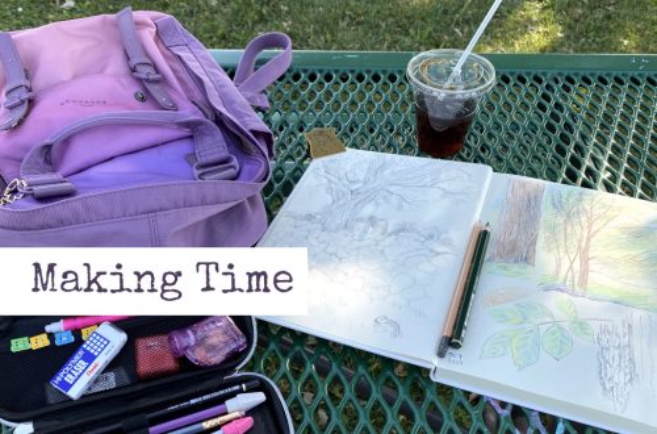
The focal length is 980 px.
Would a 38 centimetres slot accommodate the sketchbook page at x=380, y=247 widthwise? Yes
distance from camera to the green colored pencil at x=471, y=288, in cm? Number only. 92.6
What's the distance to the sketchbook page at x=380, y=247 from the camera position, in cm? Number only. 98.8
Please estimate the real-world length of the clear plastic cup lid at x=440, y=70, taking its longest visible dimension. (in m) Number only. 0.098
